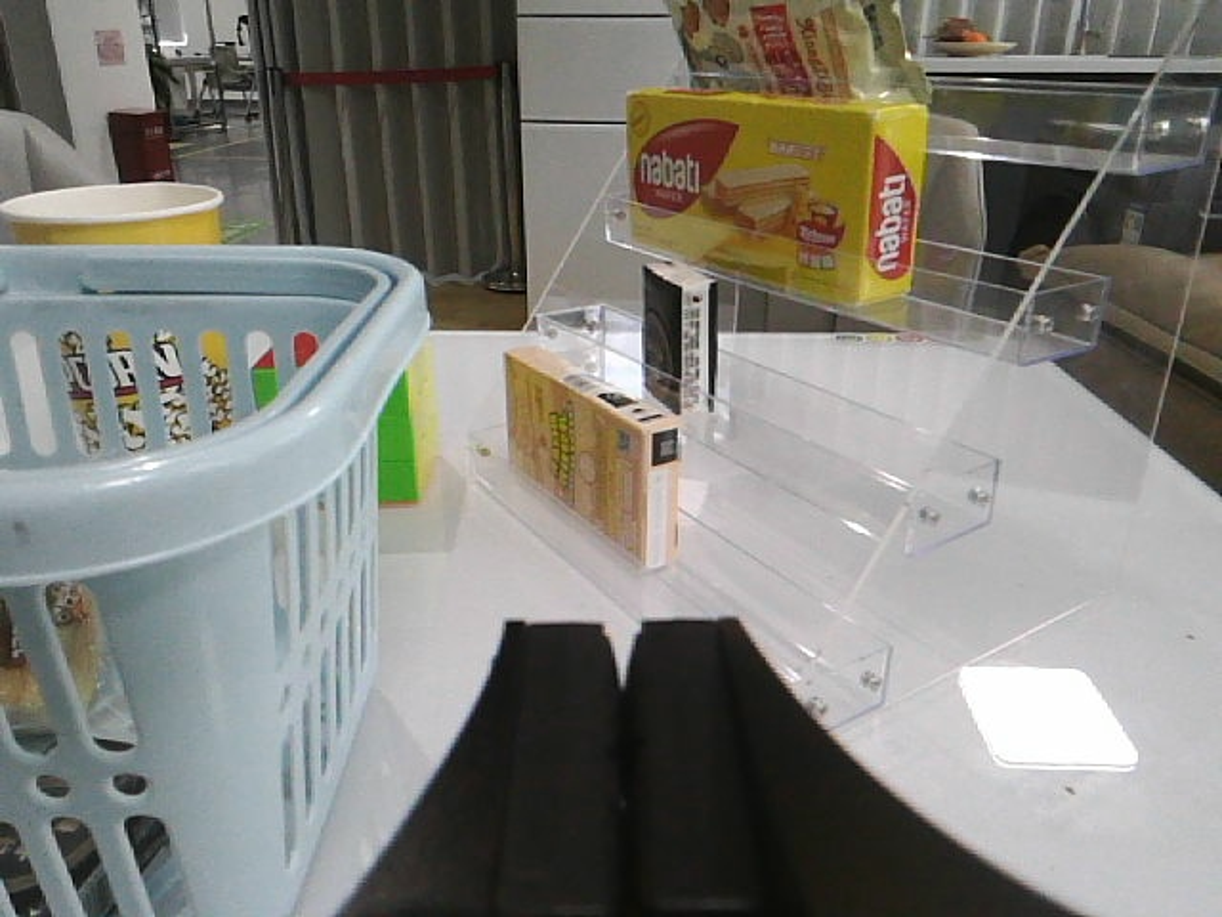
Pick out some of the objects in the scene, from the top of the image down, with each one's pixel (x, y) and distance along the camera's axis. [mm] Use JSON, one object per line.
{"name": "snack bag", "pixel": [831, 50], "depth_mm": 482}
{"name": "yellow nabati wafer box", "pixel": [810, 197], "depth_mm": 463}
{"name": "yellow round container", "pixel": [149, 213], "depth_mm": 521}
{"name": "snack bag", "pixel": [163, 350], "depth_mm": 391}
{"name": "green and yellow box", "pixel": [409, 419], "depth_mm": 558}
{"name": "orange cardboard box", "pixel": [611, 457], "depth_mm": 497}
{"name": "light blue plastic basket", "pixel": [191, 612], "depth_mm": 215}
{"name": "white square paper", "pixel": [1028, 717], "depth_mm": 404}

